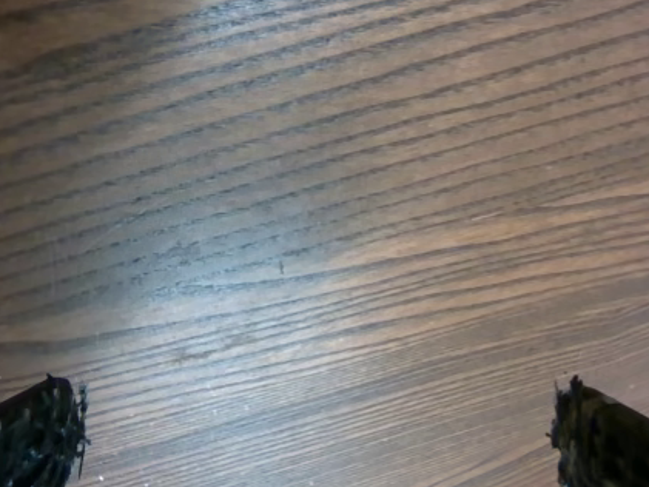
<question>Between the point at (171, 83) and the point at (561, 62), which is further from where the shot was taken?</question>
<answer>point at (561, 62)</answer>
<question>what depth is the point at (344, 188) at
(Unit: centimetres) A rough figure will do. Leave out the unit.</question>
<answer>17</answer>
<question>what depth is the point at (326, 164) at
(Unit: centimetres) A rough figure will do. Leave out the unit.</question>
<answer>16</answer>
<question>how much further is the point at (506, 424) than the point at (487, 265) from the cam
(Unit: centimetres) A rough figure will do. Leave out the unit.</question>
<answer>7</answer>
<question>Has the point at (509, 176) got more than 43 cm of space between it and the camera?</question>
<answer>no</answer>
